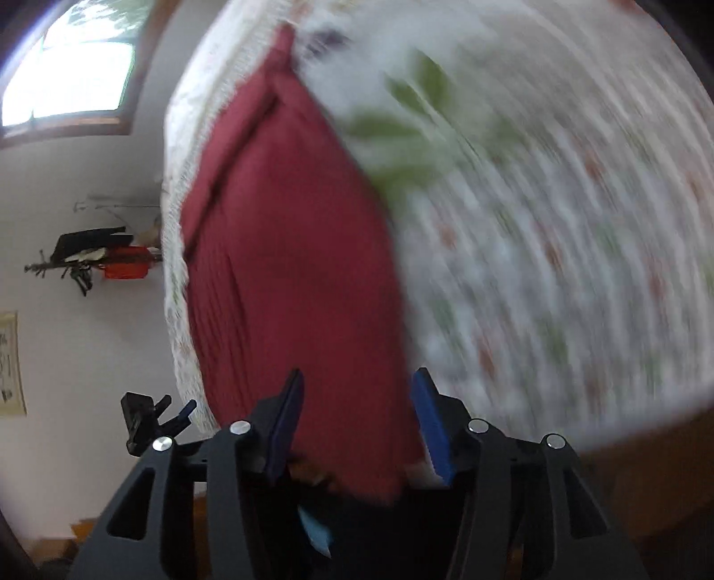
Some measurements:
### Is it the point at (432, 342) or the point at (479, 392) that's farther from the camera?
The point at (432, 342)

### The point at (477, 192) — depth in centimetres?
13.5cm

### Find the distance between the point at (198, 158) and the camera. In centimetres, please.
56.1cm

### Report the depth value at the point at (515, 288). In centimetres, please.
12.3cm

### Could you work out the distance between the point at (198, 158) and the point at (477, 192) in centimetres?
72.5cm

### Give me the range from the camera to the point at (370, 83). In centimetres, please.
15.6cm

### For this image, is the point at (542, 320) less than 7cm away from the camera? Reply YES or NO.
NO

